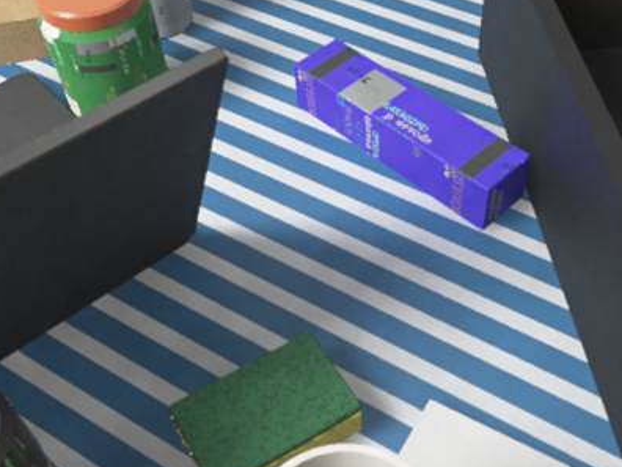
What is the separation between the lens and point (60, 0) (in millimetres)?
557

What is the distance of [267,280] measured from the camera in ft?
1.71

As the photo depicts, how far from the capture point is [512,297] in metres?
0.50

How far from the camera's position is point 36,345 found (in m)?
0.50

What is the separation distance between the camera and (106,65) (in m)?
0.57

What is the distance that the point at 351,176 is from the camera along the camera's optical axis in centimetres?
57.5

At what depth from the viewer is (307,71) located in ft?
1.94

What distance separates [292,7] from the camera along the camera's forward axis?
71.4 cm

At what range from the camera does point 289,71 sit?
2.154 feet

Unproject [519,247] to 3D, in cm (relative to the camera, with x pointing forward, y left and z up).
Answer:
(52.3, -13.7, -0.9)
